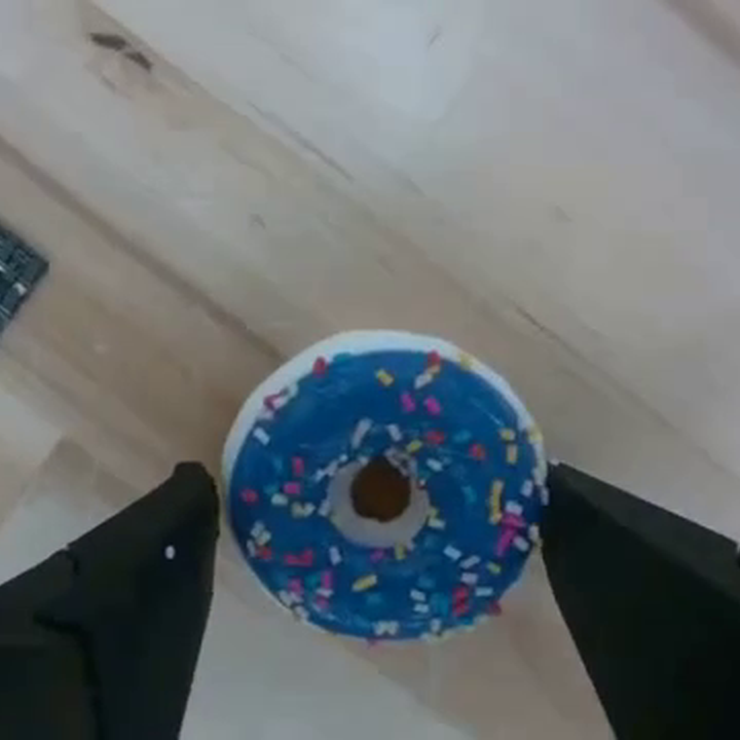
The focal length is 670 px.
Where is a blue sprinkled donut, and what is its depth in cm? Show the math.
Pixel: (383, 397)
Opposite edges: (227, 486), (543, 486)
Size in pixels = 543 - 227 = 316 px
True size ≈ 4.6 cm
Distance from the camera = focal length · true size / size in pixels = 670 · 4.6 / 316 = 9.8 cm
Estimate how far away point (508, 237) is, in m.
0.106
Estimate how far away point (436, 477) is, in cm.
9.6
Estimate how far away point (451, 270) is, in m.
0.108
